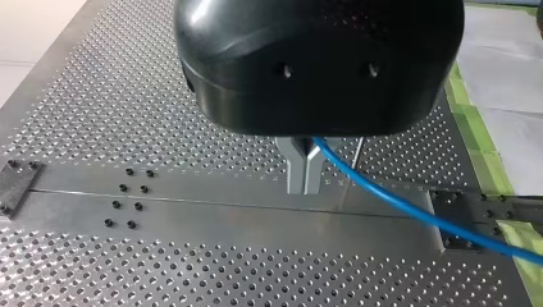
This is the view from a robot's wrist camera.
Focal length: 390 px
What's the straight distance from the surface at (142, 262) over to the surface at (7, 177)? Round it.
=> 25 centimetres.
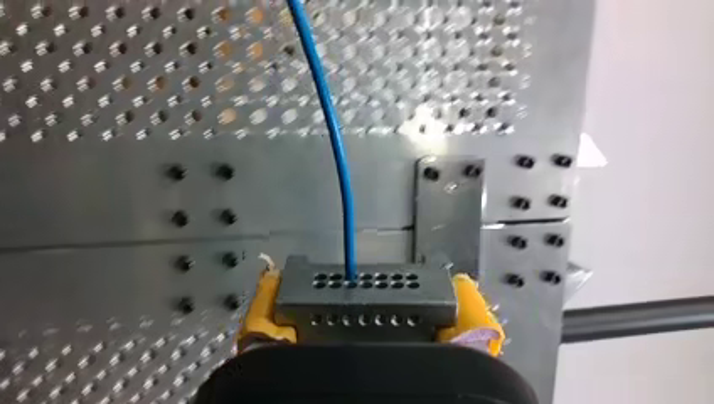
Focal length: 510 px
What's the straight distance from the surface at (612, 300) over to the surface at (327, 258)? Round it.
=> 28 centimetres.
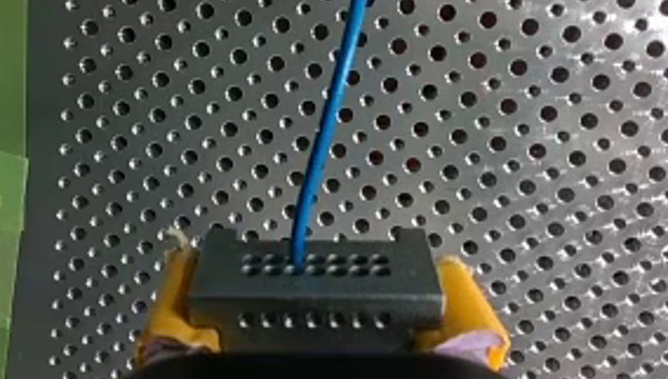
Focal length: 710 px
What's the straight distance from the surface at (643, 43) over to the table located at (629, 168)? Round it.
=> 6 centimetres.
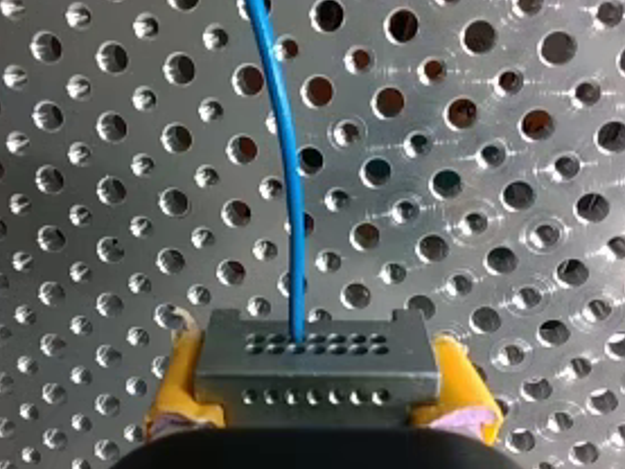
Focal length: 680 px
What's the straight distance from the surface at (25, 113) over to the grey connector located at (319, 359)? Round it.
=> 14 centimetres.
